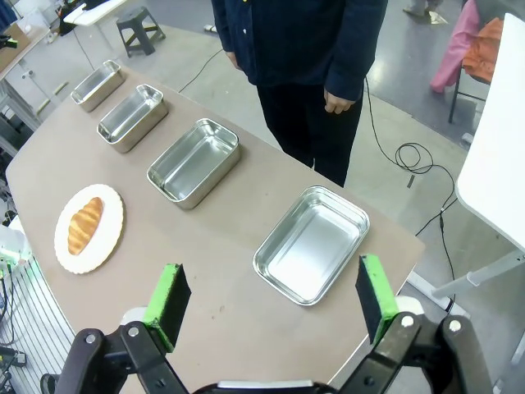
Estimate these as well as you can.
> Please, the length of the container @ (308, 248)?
18.5 cm
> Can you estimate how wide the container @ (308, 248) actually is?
13.0 cm
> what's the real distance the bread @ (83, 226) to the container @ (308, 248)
48.5 cm
